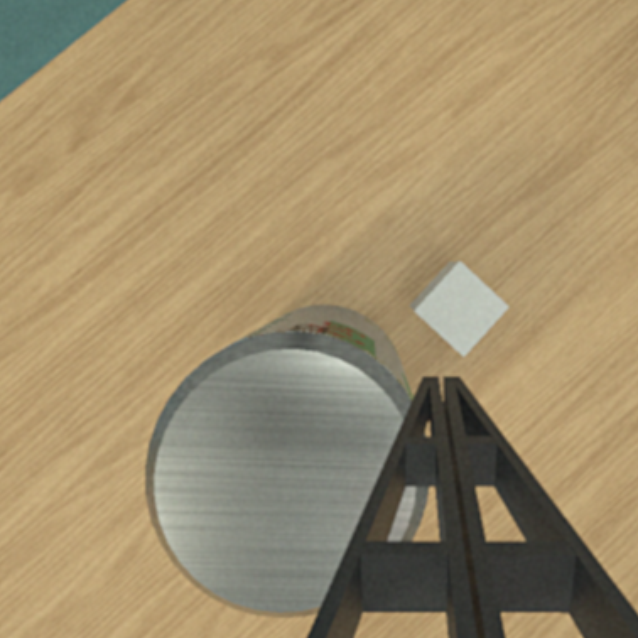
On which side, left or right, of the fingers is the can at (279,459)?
Left.
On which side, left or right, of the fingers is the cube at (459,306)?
Right.
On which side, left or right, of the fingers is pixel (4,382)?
Left.
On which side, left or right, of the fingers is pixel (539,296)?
Right.
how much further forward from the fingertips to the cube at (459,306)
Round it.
4 inches.
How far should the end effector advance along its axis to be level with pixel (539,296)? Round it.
5 inches.
